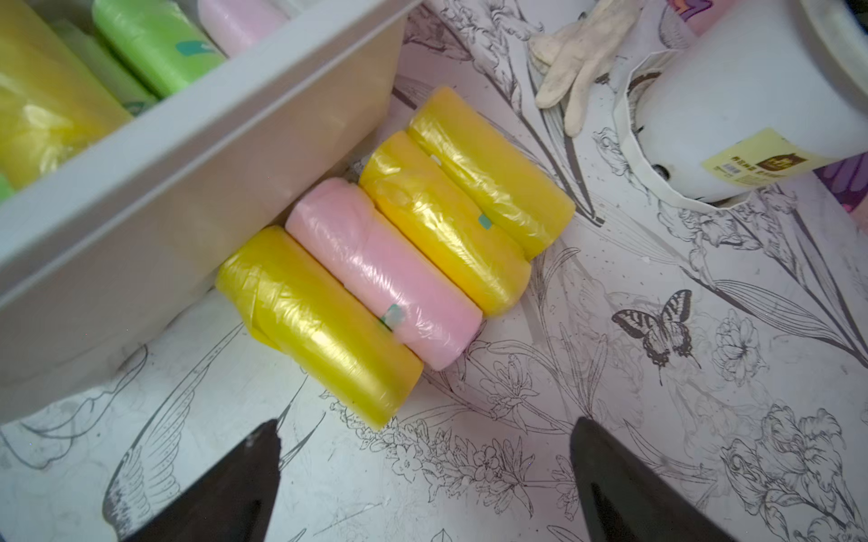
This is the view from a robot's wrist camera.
**How long is the pink roll at (336,222) physically, in cm? Number only.**
13.0

**Need the yellow roll at (299,311)'s length. In cm, please. Number only.**
12.3

**would the pink roll at (336,222) be more than 7 centimeters across
Yes or no?**
No

**Let me check the distance from the yellow roll at (299,311) to the topmost green roll at (149,30). In cm, please. Number only.**
18.5

